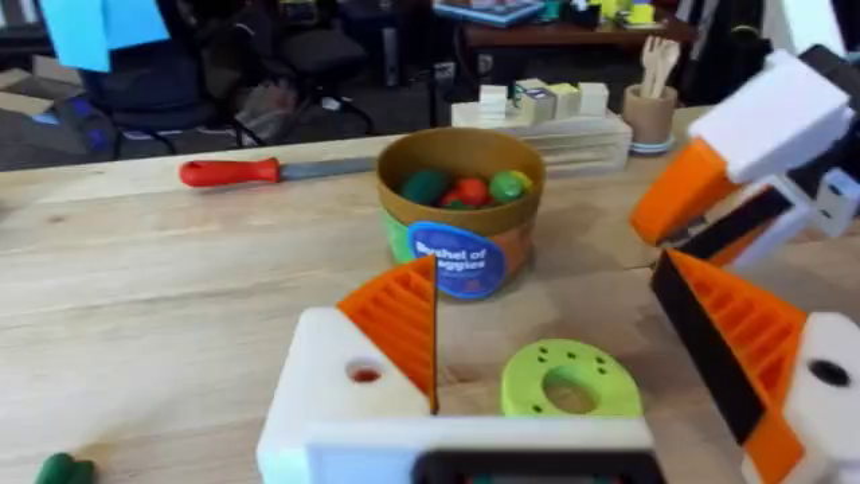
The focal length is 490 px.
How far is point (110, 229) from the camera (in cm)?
49.9
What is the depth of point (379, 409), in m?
0.14
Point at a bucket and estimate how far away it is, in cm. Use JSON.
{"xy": [462, 258], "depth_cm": 36.8}
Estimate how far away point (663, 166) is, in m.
0.59
